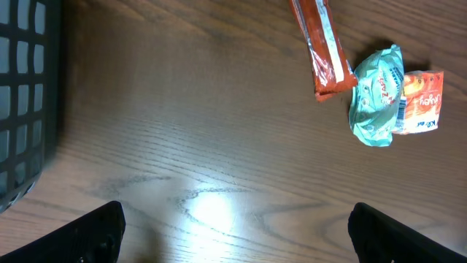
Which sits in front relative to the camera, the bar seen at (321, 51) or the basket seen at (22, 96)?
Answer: The basket is nearer the lens.
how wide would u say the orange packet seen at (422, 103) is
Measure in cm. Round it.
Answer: Roughly 5 centimetres.
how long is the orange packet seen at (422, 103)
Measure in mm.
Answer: My estimate is 75 millimetres.
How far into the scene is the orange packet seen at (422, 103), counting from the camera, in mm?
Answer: About 277 millimetres from the camera.
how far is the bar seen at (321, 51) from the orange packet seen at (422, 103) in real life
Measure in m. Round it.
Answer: Approximately 0.14 metres.
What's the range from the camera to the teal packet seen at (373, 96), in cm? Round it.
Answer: Close to 27 centimetres.
